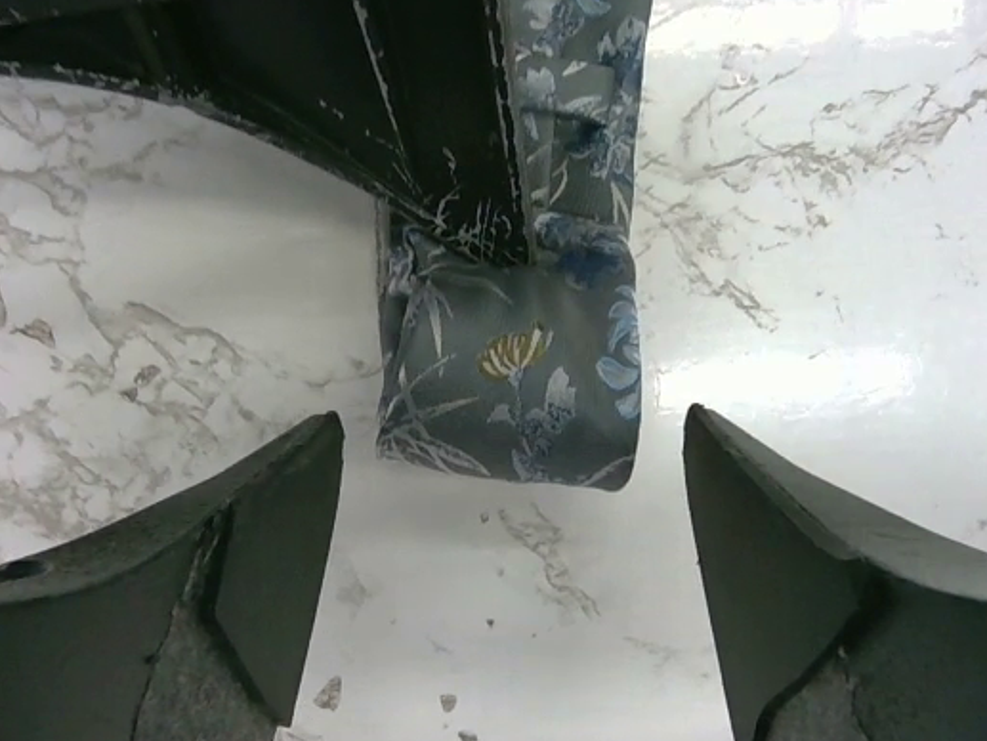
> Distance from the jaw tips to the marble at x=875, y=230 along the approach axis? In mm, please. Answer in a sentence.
Measured along the approach axis, the fingertips are short of the marble at x=875, y=230 by 64 mm.
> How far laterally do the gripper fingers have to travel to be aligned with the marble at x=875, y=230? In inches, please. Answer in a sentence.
In the left-right direction, the marble at x=875, y=230 is displaced from the claw by 3.7 in to the right.
